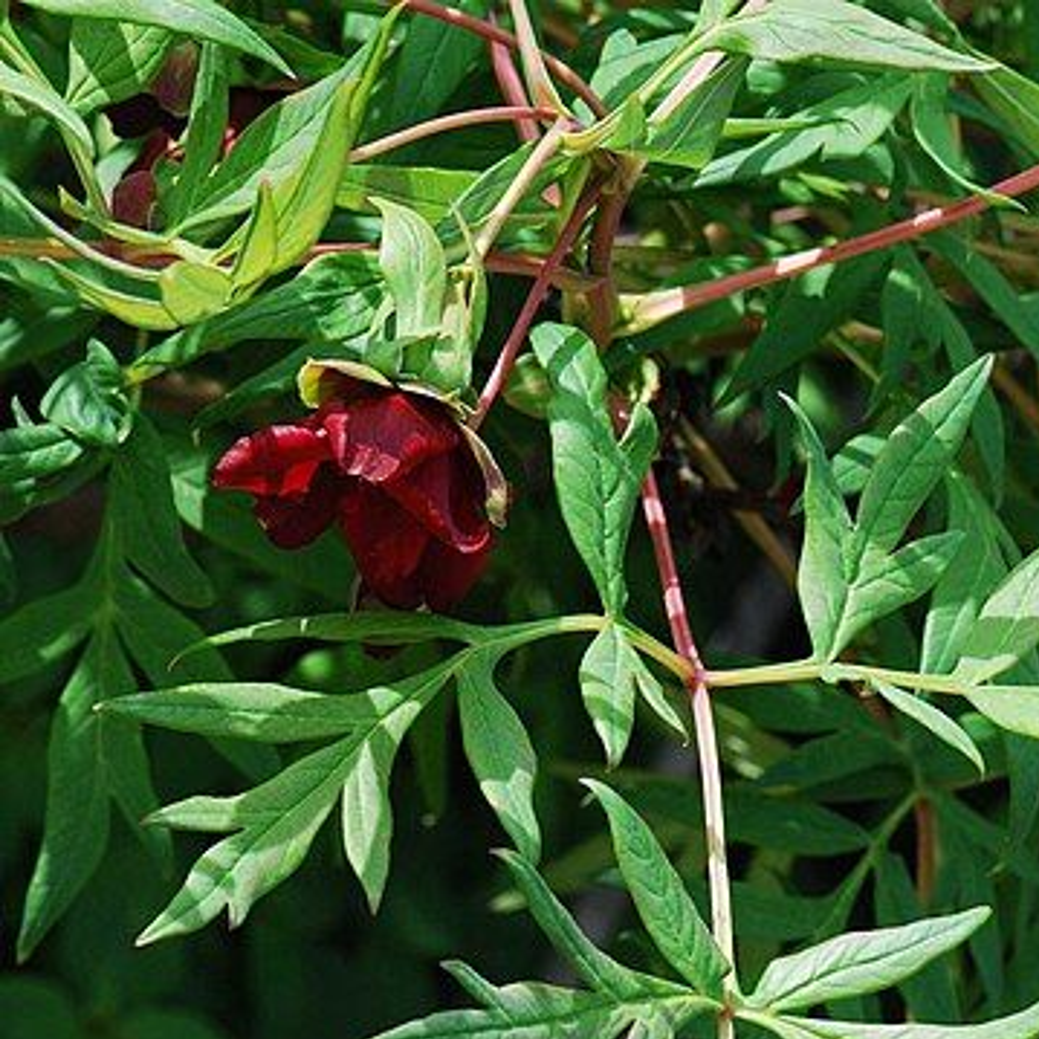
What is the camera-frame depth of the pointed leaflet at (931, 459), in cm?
120.4
